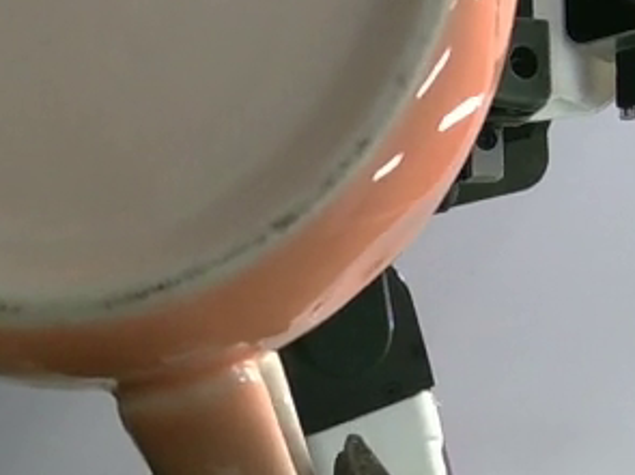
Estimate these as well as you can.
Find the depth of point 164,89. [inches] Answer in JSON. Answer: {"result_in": 2.9}
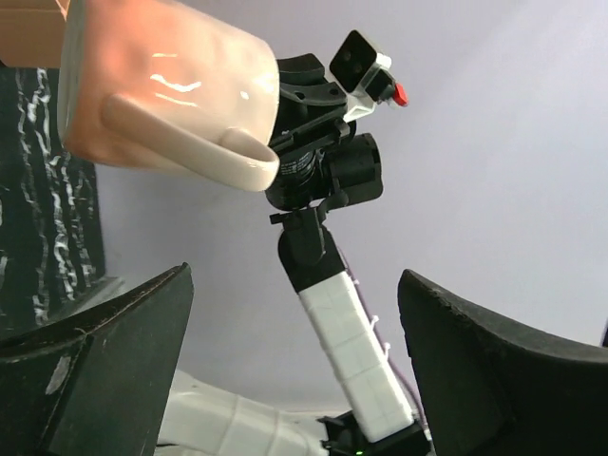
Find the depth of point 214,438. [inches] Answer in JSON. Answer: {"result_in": 14.9}
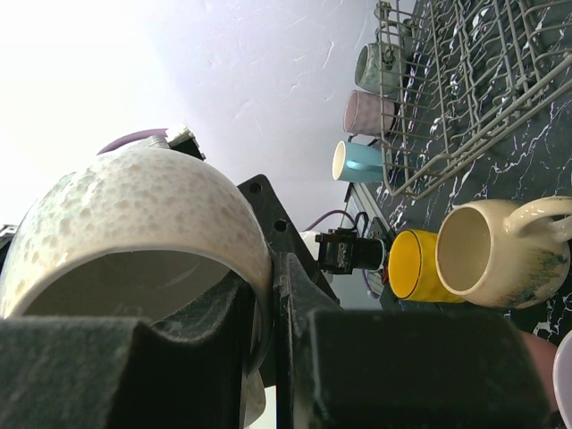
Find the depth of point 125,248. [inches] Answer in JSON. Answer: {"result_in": 3.8}
